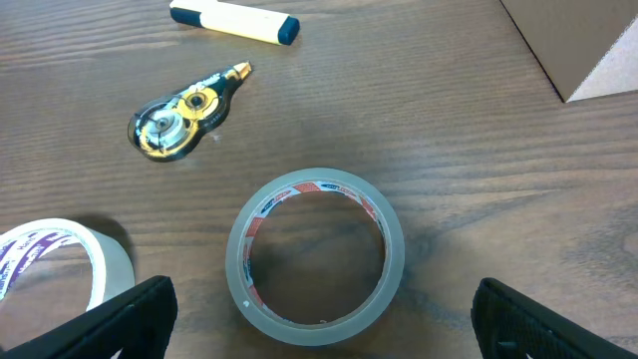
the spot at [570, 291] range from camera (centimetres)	15.7
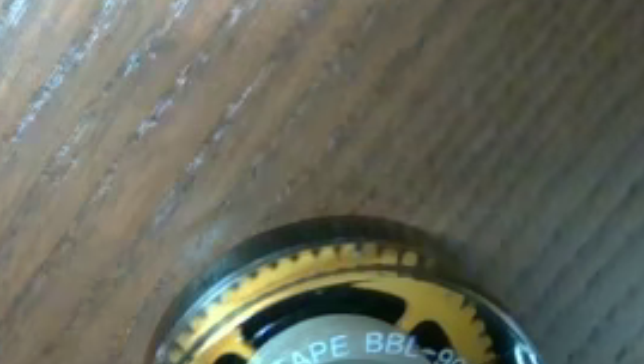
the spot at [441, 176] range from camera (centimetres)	9.7
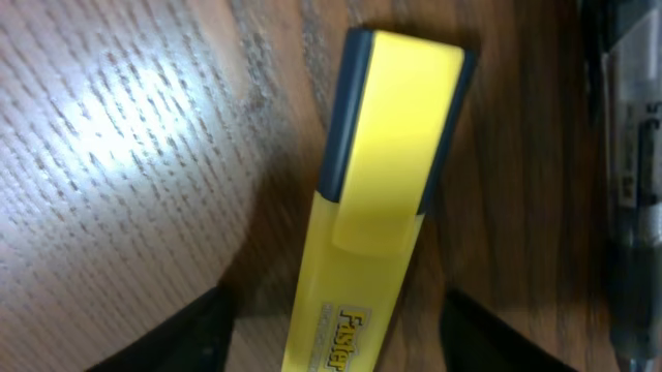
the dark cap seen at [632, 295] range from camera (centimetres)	8.7
